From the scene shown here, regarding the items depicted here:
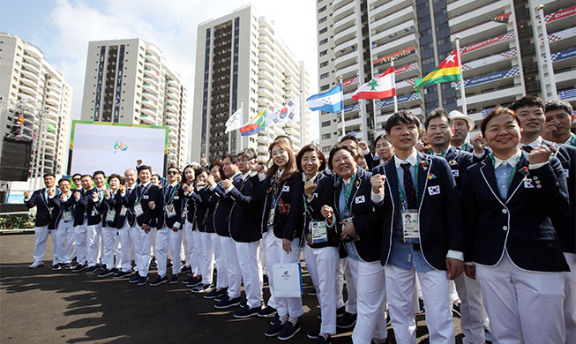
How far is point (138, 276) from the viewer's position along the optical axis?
548cm

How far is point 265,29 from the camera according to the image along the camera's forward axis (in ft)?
197

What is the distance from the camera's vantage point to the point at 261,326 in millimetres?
3227

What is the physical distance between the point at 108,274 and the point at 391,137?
6.74 meters

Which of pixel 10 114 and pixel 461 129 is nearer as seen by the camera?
pixel 461 129

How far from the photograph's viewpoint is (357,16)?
140ft

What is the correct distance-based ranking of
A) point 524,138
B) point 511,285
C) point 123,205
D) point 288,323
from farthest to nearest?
point 123,205 → point 288,323 → point 524,138 → point 511,285

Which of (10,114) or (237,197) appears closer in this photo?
(237,197)

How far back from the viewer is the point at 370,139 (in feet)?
137

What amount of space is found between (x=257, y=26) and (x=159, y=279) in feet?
213

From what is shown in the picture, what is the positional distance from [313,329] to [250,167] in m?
2.54

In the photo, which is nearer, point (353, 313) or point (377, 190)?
point (377, 190)

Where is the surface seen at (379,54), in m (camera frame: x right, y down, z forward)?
(13.73, -17.62, 39.19)

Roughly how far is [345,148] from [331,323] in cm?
183

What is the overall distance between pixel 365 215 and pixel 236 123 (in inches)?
542

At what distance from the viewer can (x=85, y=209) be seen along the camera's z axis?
6848 mm

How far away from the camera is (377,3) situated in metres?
40.3

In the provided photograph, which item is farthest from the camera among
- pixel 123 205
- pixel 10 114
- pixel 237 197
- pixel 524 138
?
pixel 10 114

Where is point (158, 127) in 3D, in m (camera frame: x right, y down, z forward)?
(-8.36, -2.87, 16.88)

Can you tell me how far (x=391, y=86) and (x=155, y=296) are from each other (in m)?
10.7

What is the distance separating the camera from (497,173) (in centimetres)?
202

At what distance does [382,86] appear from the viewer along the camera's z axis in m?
10.8

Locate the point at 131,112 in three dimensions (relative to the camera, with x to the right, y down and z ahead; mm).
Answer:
(-39537, -15078, 66312)
